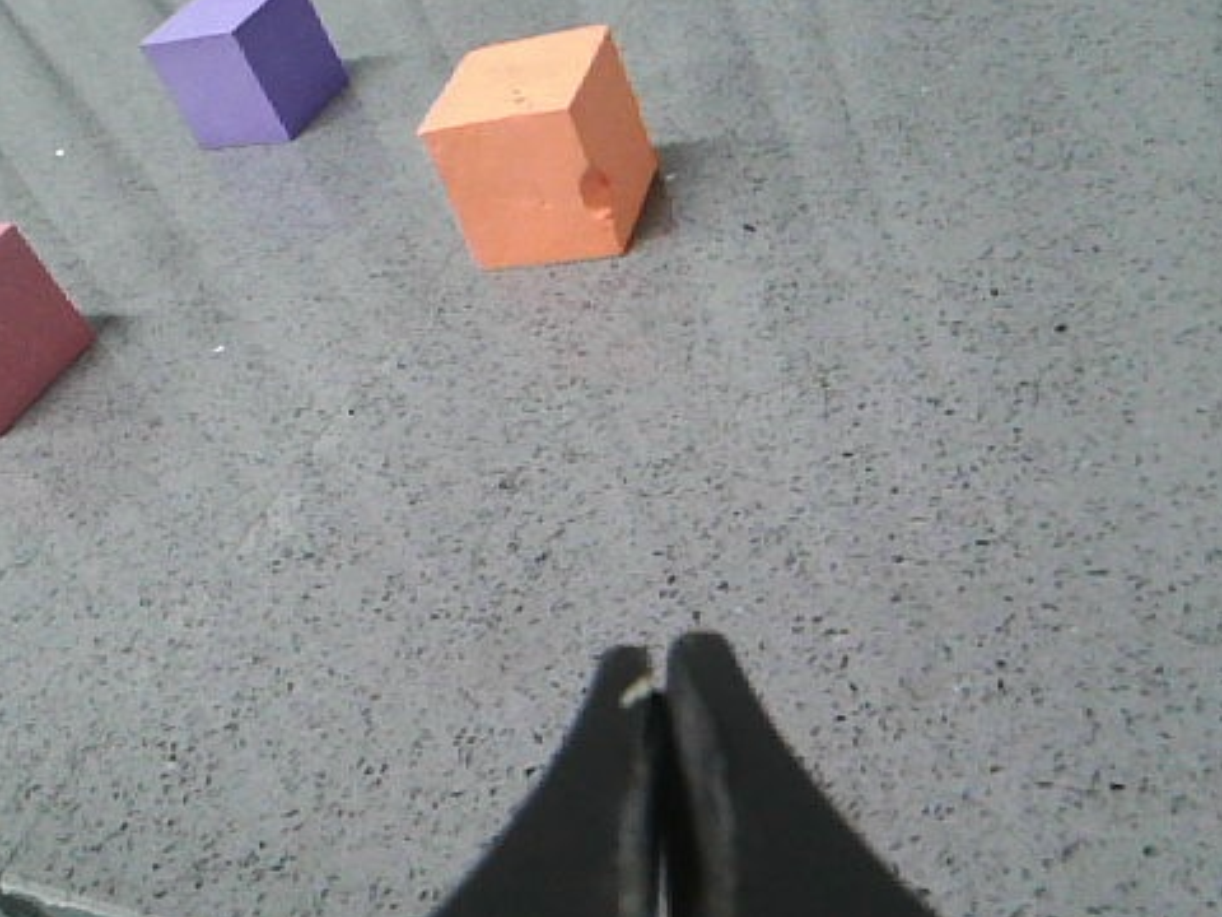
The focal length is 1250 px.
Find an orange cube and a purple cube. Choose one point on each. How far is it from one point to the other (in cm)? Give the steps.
Orange cube: pixel (533, 136), depth: about 42.9 cm
Purple cube: pixel (245, 59), depth: about 59.5 cm
Offset in the image plane: about 16.7 cm
Depth offset = 59.5 - 42.9 = 16.6 cm
Straight-line distance = sqrt(offset in the image plane^2 + depth offset^2) = sqrt(16.7^2 + 16.6^2) = 23.5 cm
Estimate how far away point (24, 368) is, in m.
0.492
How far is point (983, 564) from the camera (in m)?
0.306
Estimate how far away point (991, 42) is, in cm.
49.4
